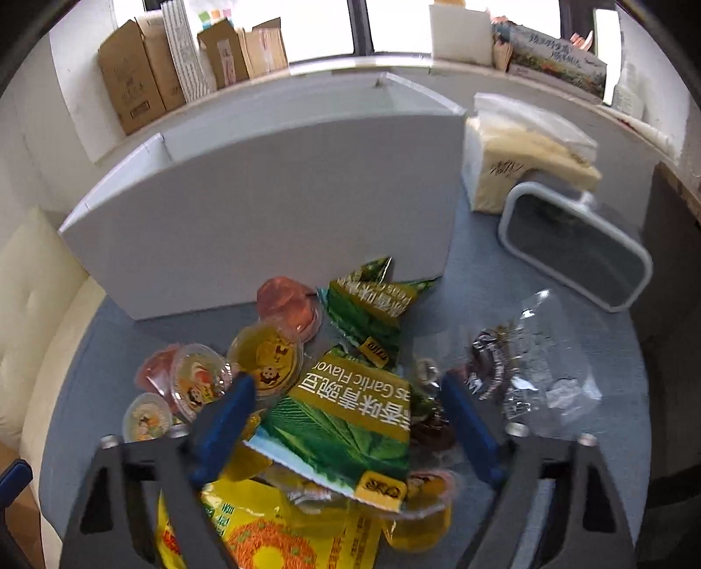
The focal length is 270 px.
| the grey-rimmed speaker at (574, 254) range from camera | 5.8 inches |
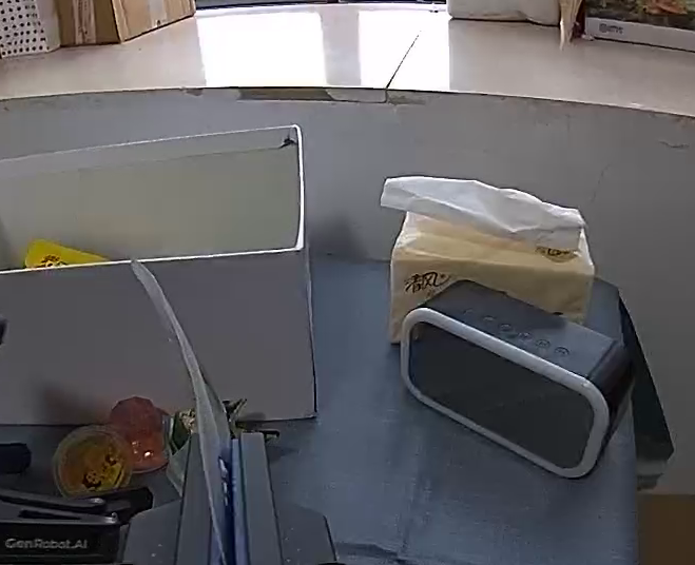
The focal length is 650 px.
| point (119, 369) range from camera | 14.3 inches |
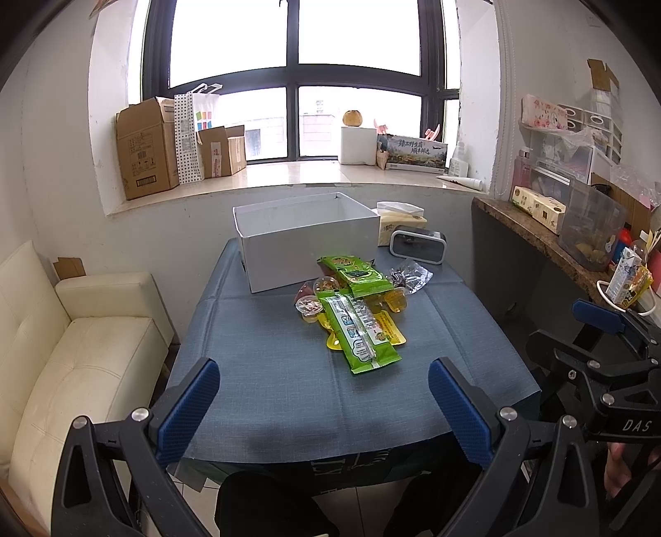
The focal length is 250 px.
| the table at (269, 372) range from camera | 13.4 inches |
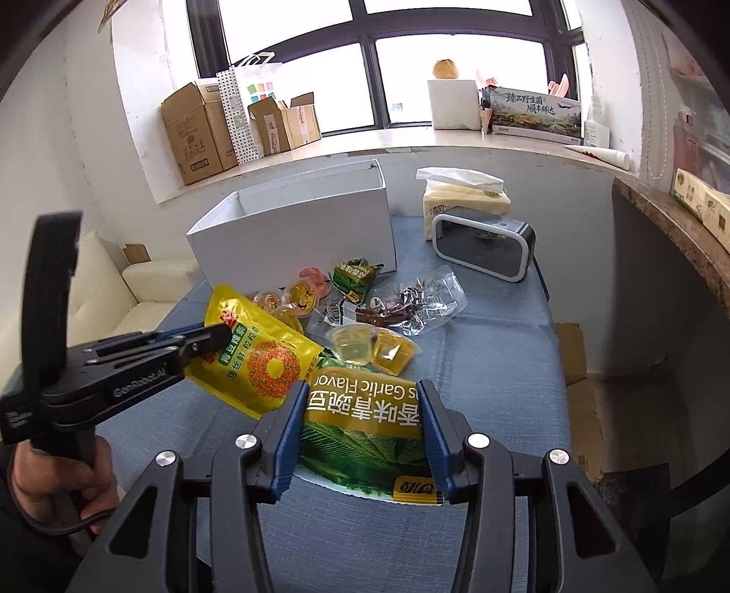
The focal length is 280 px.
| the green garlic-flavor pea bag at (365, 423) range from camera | 4.0 inches |
